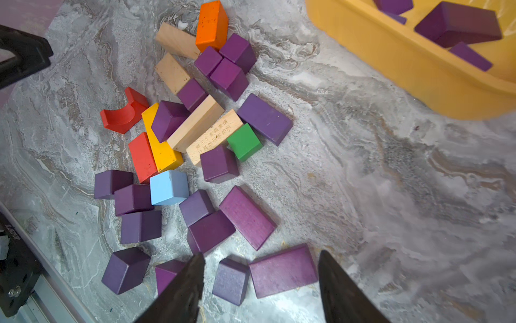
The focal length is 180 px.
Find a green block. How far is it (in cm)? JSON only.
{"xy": [244, 141], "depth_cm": 20.4}
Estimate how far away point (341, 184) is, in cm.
18.2
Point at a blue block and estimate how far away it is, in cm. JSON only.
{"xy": [169, 183], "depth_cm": 20.2}
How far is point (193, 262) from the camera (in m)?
0.09
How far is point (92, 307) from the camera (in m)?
0.23
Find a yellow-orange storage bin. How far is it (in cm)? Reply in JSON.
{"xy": [466, 93], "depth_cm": 12.6}
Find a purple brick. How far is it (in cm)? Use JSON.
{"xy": [124, 274], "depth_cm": 19.5}
